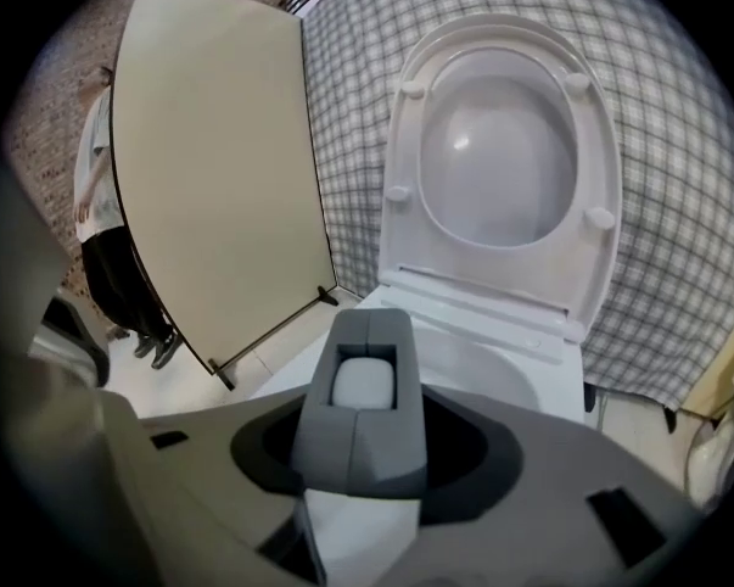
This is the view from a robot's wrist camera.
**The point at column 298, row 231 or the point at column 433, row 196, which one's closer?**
The point at column 433, row 196.

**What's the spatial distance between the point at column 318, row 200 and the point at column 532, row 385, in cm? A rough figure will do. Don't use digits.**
One hundred eleven centimetres.

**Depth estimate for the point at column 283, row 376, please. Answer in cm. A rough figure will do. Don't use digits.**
Twenty-two centimetres.

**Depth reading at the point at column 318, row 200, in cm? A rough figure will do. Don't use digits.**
Ninety-four centimetres.

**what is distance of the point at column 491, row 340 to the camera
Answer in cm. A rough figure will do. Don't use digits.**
Twenty-two centimetres.

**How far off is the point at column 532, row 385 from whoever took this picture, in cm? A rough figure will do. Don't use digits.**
Sixteen centimetres.

